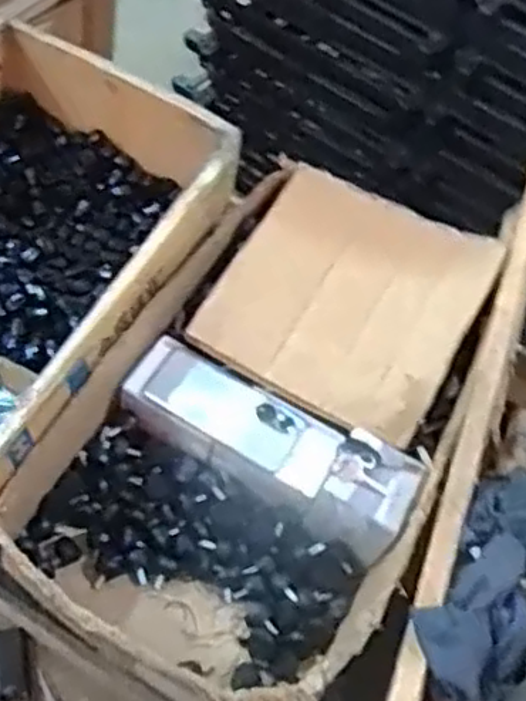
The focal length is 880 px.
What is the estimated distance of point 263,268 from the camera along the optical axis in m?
0.982

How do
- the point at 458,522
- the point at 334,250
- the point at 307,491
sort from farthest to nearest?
the point at 334,250 > the point at 307,491 > the point at 458,522

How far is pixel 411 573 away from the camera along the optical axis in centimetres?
77.9

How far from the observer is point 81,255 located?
106.3 cm

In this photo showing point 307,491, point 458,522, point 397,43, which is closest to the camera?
point 458,522

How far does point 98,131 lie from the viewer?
108.4 cm

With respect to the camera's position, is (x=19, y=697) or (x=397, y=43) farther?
(x=397, y=43)

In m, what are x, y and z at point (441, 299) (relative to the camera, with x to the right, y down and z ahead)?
(0.186, -0.055, 0.954)

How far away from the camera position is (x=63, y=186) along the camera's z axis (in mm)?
1084

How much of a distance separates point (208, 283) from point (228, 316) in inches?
2.52

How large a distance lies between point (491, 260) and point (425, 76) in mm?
654

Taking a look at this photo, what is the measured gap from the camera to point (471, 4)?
4.397ft

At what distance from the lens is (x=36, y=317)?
3.195ft

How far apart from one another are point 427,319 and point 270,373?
0.173 metres

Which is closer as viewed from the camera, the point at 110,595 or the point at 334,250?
the point at 110,595

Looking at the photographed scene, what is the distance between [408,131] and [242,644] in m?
1.025

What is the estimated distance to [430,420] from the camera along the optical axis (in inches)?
36.94

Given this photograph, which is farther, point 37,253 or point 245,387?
point 37,253

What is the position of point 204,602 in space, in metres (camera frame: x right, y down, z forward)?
(-0.059, 0.245, 0.867)

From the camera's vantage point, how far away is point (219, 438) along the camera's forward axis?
3.003ft

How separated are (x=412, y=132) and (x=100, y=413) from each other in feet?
2.972

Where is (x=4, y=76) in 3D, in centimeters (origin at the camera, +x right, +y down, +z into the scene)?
(-32.3, -34.4, 106.0)

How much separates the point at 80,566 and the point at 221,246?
0.388 metres
